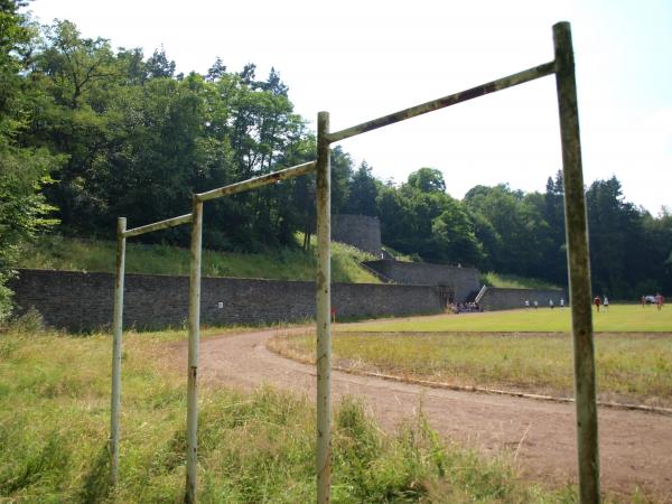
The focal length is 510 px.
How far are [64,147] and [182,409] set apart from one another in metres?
26.8

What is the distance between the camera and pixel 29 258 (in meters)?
21.9

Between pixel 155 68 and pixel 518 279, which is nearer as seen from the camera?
pixel 155 68

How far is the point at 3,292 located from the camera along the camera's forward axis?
39.0 ft

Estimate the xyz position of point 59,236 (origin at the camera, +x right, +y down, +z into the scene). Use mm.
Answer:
(-13609, -745, 25188)

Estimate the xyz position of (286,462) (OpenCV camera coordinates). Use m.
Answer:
(-0.44, 1.84, 4.48)

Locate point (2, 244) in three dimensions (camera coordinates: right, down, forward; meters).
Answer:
(-7.94, -0.17, 12.17)

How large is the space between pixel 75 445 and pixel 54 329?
1501 cm

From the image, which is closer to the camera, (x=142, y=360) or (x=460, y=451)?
(x=460, y=451)

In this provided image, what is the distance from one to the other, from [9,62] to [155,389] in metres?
10.0

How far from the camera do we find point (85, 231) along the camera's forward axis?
29.2m

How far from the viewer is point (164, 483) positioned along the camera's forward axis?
418 cm

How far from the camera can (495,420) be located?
23.3ft

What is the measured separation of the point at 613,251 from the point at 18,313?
230 ft

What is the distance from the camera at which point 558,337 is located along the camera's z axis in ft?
58.6

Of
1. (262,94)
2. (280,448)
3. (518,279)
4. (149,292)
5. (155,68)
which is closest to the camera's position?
(280,448)

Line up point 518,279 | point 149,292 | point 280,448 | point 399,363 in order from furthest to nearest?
point 518,279
point 149,292
point 399,363
point 280,448

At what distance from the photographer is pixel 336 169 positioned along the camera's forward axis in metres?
50.1

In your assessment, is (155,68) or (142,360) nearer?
(142,360)

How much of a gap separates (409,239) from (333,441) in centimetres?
6379

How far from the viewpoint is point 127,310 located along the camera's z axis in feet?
70.7

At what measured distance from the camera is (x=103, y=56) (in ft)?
107

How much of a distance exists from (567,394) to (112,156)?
28856 millimetres
